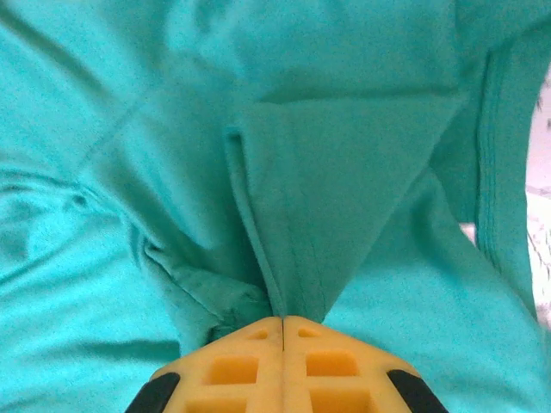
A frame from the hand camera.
1. What distance is the point at (467, 66) from the camera at, in millimeters? Answer in JSON.
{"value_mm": 140}
2. Quick one: depth of the point at (267, 38), in millimeters? Answer in JSON.
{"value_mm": 139}
3. camera to the point at (282, 195) distance pls
(in millimeters) Answer in JSON.
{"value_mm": 126}
4. What's the 3D distance the point at (467, 66) to the point at (442, 294), in millimeters? Answer in JSON.
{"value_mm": 96}
5. What's the range from the camera to the point at (14, 255), in millimeters? Answer in JSON.
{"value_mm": 137}
6. How far apart are the point at (300, 20) and the point at (267, 38) in real space, point to point, in millimeters? Answer in JSON.
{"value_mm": 16}
